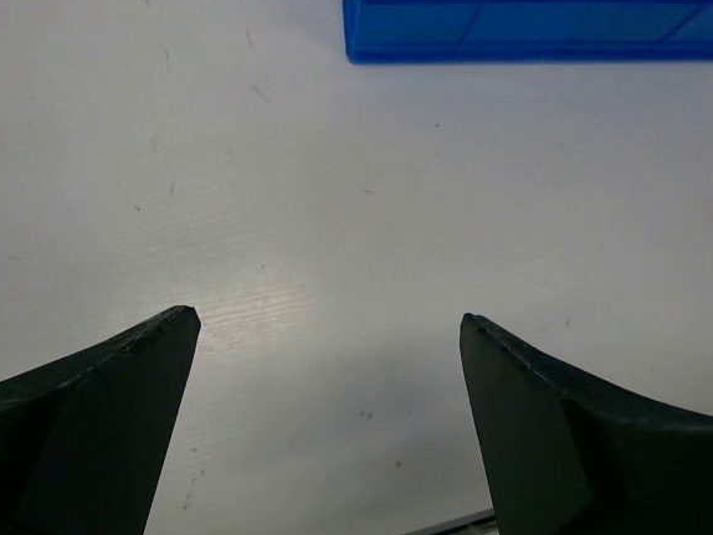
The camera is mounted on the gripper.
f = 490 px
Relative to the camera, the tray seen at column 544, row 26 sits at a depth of 35.3 cm.
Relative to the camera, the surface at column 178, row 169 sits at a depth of 35.1 cm.
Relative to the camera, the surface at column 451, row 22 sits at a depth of 33.9 cm.
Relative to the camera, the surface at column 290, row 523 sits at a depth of 32.2 cm.
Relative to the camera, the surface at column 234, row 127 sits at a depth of 36.0 cm.
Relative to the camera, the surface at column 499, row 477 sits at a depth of 11.2 cm.
